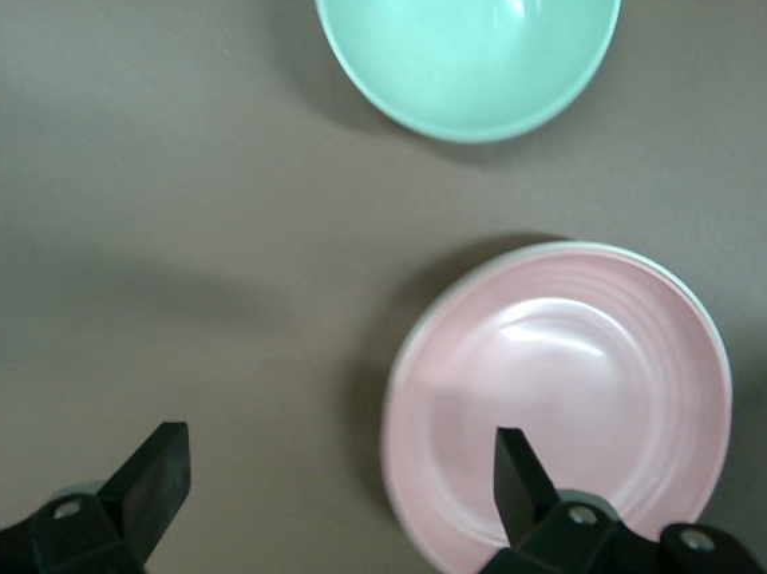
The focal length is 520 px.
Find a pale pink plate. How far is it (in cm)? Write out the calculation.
Position in the image: (572, 414)
Edge pixels: (381, 433), (728, 366)
Size in pixels = √((728 - 381)² + (433 - 366)²) = 353 px
True size ≈ 19.0 cm
Depth = focal length · true size / size in pixels = 520 · 19.0 / 353 = 28.0 cm
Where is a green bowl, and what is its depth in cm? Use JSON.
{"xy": [467, 26], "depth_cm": 26.4}
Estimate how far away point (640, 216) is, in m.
0.297
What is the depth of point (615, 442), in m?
0.296
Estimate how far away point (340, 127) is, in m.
0.275
